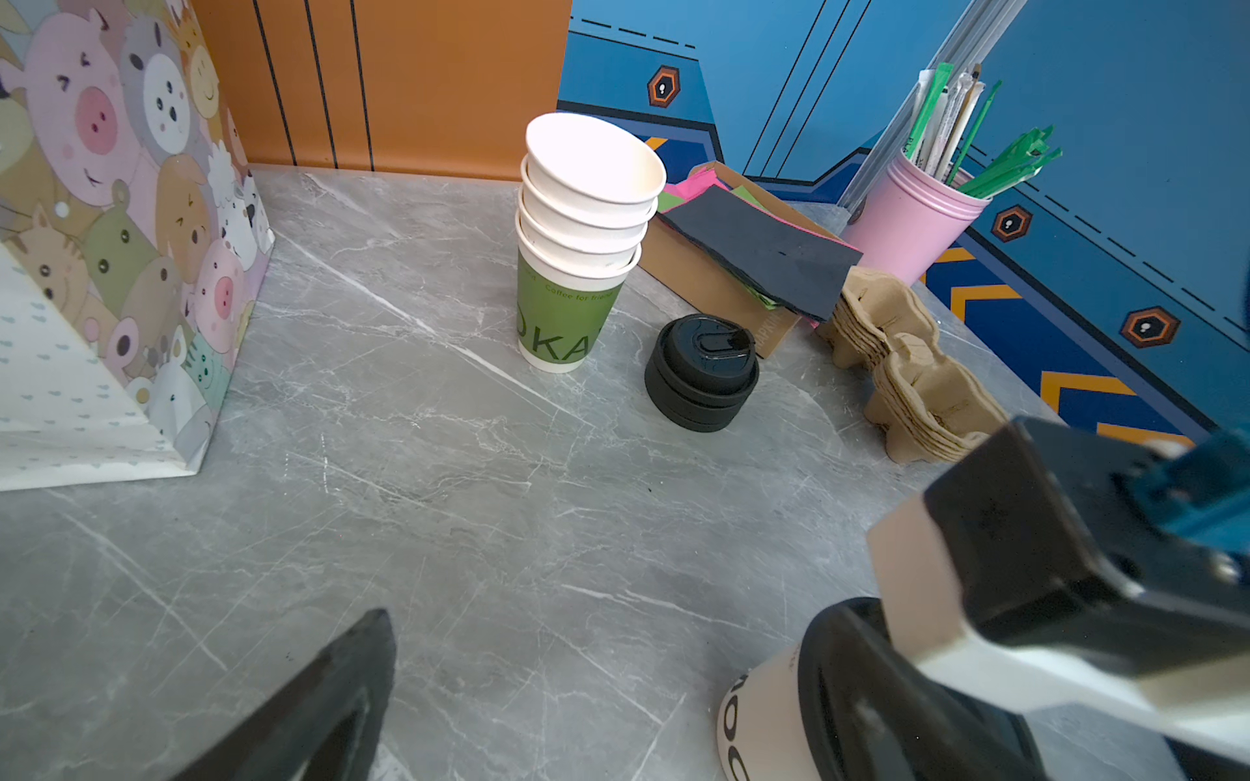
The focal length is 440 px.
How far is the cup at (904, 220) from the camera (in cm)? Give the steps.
Real size ≈ 10.4 cm
Edge pixels: (867, 196), (948, 248)
Size in the image = √((948 − 867)² + (248 − 196)²) = 96 px
Depth = focal length × real size / size in the image = 440 × 10.4 / 96 = 47.7 cm
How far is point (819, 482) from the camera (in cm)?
37.6
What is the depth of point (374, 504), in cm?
26.8
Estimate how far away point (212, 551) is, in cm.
23.2
